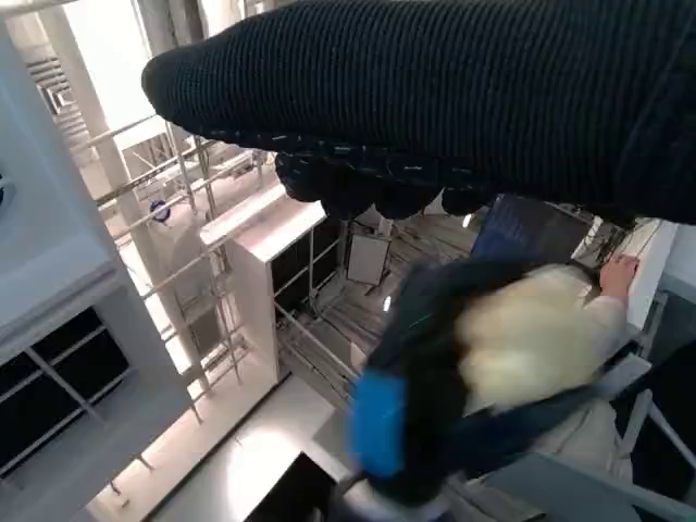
Input: Is the glove at (x=458, y=97) nearer than 30 millimeters to the camera or not?
Output: nope
Input: What is the depth value of point (x=392, y=39)?
Output: about 58 millimeters
Input: Please report the distance between the lens and point (x=584, y=106).
Output: about 50 millimeters
